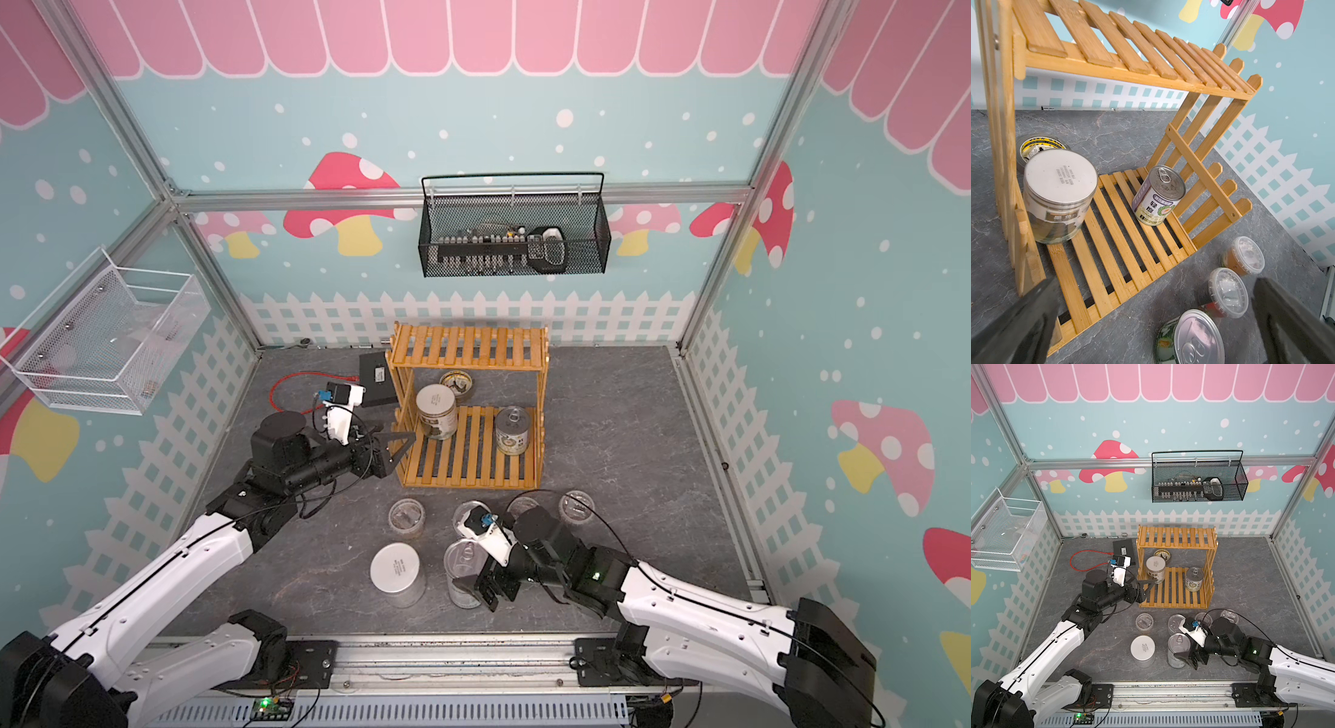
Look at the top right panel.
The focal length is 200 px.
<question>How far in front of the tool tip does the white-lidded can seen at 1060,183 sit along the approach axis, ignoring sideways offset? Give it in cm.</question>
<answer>Around 15.2 centimeters forward.</answer>
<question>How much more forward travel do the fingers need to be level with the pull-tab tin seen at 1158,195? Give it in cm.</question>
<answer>Approximately 22.7 centimeters.</answer>
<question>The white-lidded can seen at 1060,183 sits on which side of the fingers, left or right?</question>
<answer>Confirmed: left.</answer>
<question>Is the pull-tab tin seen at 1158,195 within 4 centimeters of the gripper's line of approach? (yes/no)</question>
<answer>No</answer>
